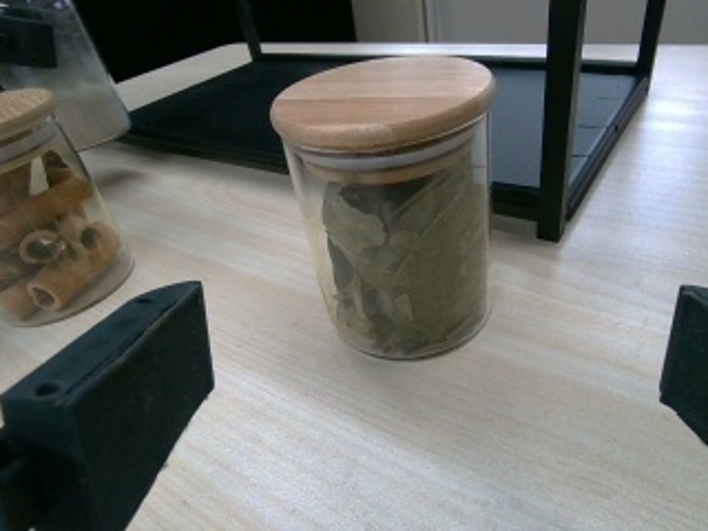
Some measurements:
the bay-leaf jar at pixel (390, 209) depth (centimetres)	13.9
lens-to-surface at (144, 264) distance (centimetres)	25.7
the surface at (158, 32) vs the surface at (414, 352) farther	surface at (158, 32)
sensor-to-surface at (162, 479) distance (centimetres)	15.2
the surface at (32, 295) range from camera (centimetres)	21.9
